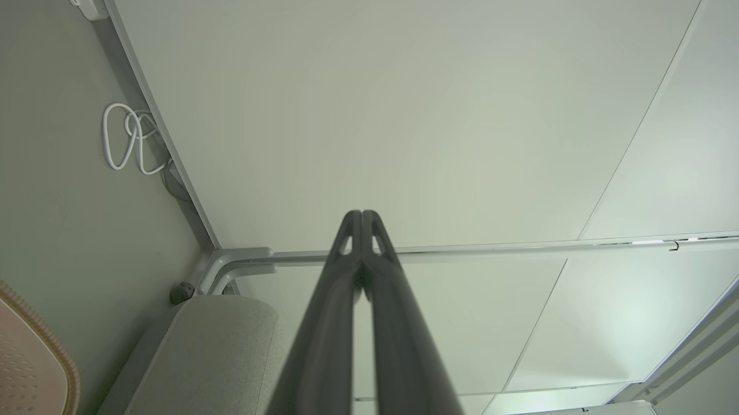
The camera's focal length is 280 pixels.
Query: Which lies at a shorter distance from the camera: the point at x=250, y=102 or the point at x=267, y=279?
Result: That would be the point at x=250, y=102.
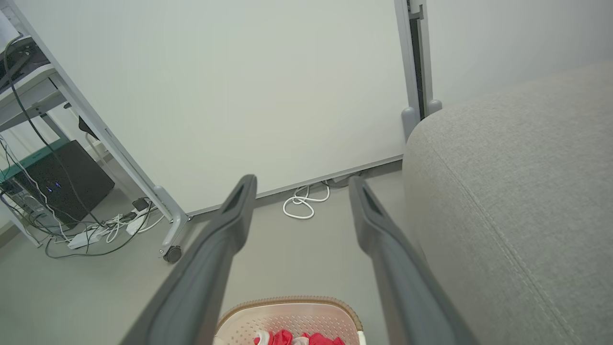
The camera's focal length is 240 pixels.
Query: Which lies at a shorter distance from the camera: the point at x=88, y=184 or the point at x=516, y=122?
Result: That would be the point at x=516, y=122.
